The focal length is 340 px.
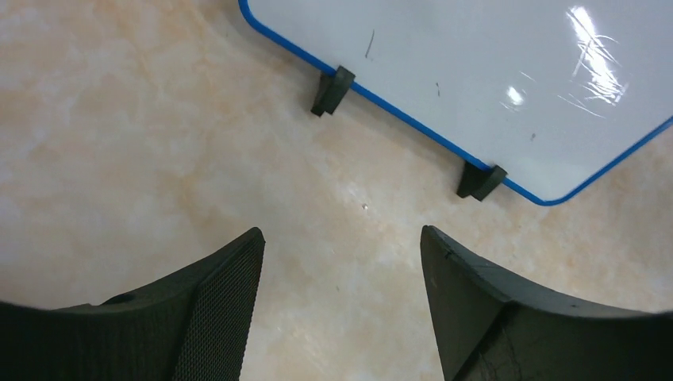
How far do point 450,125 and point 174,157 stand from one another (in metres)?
0.194

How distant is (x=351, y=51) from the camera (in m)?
0.227

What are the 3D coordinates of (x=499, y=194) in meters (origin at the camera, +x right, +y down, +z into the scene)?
(0.145, 0.004, 0.314)

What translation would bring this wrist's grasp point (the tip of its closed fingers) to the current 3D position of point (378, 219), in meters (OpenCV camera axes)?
(0.028, 0.003, 0.116)

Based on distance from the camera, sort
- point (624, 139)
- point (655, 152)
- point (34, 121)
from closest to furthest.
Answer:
point (34, 121)
point (624, 139)
point (655, 152)

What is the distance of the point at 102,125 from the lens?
0.205m

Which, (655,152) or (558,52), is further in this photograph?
(655,152)

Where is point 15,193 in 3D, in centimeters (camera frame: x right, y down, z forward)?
(-17.9, 0.1, 18.6)

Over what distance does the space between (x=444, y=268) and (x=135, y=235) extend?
0.599 ft

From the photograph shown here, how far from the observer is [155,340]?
62mm

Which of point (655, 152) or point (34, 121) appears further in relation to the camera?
point (655, 152)

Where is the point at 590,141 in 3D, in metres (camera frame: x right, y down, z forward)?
(0.186, -0.037, 0.255)

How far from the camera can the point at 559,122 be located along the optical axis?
249 mm

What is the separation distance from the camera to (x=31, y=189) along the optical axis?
189mm

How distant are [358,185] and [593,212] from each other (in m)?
0.272

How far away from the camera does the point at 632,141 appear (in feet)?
0.828

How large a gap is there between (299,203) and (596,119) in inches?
8.76

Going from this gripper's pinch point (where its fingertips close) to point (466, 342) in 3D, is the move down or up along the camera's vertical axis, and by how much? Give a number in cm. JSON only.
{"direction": "down", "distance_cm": 2.2}

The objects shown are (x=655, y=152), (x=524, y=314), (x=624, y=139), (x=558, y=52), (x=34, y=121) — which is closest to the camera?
(x=524, y=314)

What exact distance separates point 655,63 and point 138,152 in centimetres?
33.6

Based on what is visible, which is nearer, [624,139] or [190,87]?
[190,87]

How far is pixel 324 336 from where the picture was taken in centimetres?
23.9

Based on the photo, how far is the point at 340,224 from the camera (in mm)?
253

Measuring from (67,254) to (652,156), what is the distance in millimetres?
579

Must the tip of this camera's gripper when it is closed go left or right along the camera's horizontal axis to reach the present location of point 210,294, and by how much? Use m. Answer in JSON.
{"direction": "left", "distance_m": 0.034}

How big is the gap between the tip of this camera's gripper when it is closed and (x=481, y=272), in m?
0.068

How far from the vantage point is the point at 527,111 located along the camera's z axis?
0.246 m
